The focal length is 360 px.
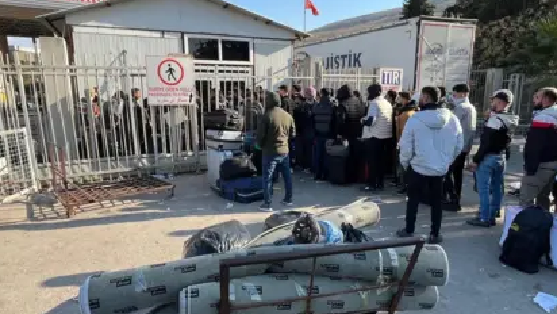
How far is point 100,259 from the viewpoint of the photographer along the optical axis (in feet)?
13.5

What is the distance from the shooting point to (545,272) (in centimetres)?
383

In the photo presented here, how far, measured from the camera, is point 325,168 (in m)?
7.55

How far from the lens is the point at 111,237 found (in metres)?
4.70

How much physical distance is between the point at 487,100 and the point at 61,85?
14.4 meters

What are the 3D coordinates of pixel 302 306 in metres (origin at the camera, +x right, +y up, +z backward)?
(0.14, -0.89, -2.15)

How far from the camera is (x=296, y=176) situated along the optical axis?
25.9ft

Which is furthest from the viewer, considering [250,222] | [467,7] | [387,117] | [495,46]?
[467,7]

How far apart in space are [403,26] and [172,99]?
7.89 meters

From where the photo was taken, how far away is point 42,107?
7080mm

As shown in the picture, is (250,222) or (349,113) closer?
(250,222)

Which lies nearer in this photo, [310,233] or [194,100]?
[310,233]

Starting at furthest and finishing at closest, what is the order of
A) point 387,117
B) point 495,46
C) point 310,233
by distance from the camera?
point 495,46, point 387,117, point 310,233

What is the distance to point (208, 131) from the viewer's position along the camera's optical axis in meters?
6.96

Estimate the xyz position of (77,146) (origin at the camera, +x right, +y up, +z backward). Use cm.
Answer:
(-392, 19, -716)

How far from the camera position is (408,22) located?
11153mm

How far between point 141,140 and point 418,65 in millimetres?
8195

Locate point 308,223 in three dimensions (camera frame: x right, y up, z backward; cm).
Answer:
(22, -48, -261)

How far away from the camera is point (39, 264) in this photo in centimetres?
400

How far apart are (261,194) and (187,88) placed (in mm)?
2742

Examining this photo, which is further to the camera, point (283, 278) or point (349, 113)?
point (349, 113)

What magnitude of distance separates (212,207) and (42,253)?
2368 mm

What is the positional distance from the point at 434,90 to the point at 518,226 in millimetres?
1763
